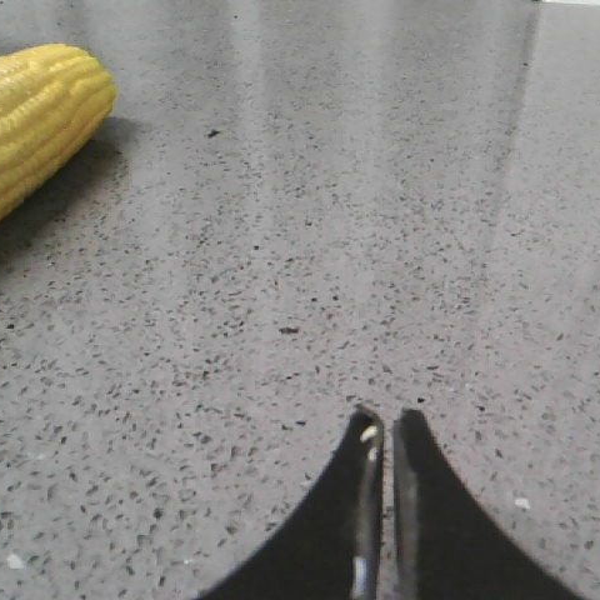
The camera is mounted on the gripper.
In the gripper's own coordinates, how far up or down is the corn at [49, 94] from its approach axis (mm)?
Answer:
Move 56 millimeters up.
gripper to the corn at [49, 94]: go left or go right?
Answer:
Pretty sure it's left.
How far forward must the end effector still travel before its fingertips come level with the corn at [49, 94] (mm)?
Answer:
160 millimeters more.
